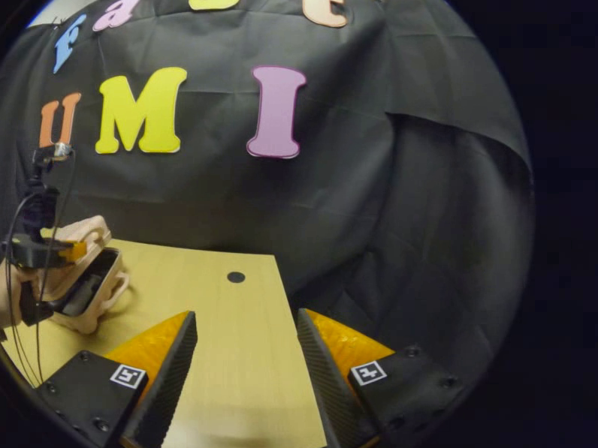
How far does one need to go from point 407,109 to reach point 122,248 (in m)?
1.19

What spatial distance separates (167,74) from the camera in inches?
22.45

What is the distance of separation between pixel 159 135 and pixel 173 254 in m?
0.47

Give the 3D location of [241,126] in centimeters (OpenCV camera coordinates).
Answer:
(-15.8, -33.7, 67.9)

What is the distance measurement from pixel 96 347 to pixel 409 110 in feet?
3.99

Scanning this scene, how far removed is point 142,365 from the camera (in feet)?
0.23

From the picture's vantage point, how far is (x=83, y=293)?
1.404 ft

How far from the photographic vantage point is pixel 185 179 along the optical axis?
706 mm

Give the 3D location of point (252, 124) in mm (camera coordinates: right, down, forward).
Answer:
(-125, -343, 686)

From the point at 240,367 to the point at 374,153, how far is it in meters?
0.87

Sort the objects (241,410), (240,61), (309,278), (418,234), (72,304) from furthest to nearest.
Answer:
(309,278)
(418,234)
(240,61)
(72,304)
(241,410)

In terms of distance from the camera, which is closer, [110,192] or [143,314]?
[143,314]

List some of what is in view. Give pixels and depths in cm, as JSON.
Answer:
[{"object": "pale suitcase", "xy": [85, 281], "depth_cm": 46.9}]

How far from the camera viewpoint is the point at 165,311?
51.0 cm

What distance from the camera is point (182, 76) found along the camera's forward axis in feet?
1.92

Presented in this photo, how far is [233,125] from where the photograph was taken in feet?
2.20

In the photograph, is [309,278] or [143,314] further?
[309,278]

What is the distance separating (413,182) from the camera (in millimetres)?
831
